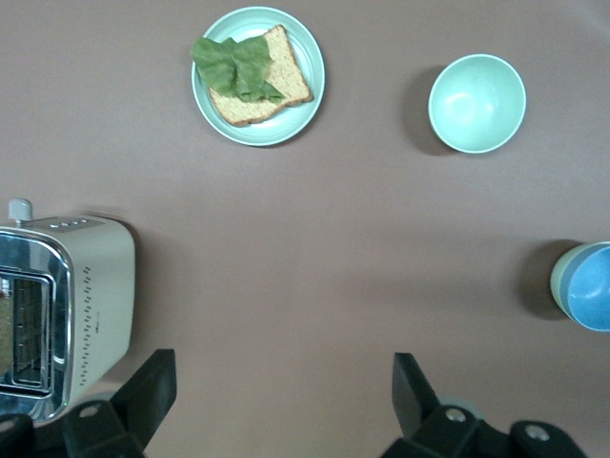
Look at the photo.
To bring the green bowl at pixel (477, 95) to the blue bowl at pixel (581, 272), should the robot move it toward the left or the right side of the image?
Right
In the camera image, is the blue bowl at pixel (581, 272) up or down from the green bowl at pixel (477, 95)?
Down
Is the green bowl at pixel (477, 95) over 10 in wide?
No
